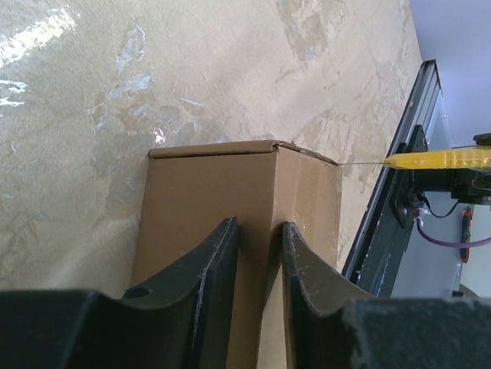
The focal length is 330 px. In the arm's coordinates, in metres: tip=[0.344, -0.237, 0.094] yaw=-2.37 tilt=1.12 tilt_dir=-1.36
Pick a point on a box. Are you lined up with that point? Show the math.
Box: pixel (269, 183)
Spot straight below the gripper: (258, 226)
Offset right in the image: about -0.001 m
Offset up in the image: about 0.019 m
Image right, in the arm's axes = (cos(yaw), sin(yaw)) = (cos(-2.37), sin(-2.37)) = (-0.717, -0.697)
Image up, in the arm's axes = (-sin(yaw), cos(yaw)) = (0.697, -0.717)
Move = offset right * image right + offset up * image up = -0.001 * (-0.717, -0.697) + 0.019 * (0.697, -0.717) = (0.014, -0.013) m
Target = tip + move = (0.344, -0.237) + (0.014, -0.013) = (0.358, -0.250) m
Distance to move = sqrt(0.014^2 + (-0.013)^2) = 0.019 m
Lined up (within 0.02 m)? 0.019 < 0.02, so yes
